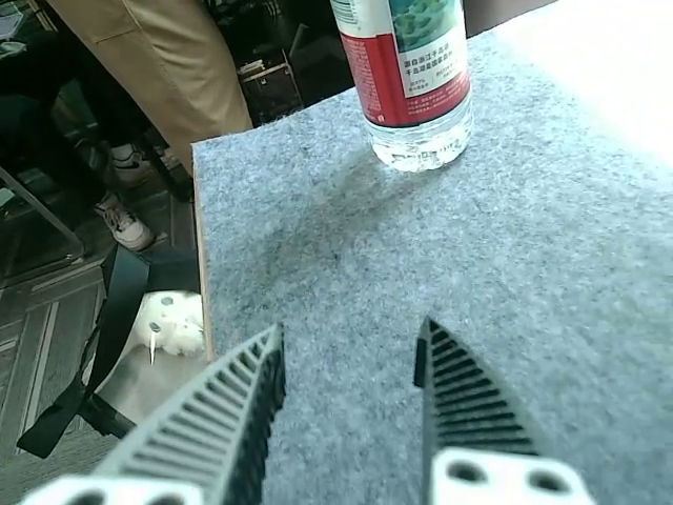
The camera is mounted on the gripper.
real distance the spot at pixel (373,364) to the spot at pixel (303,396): 33 millimeters
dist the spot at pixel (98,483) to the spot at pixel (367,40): 199 millimeters
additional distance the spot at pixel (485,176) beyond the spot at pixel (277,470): 61 millimeters
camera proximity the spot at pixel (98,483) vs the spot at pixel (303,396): the spot at pixel (98,483)
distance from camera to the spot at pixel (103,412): 372 millimeters
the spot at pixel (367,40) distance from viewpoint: 214 millimeters
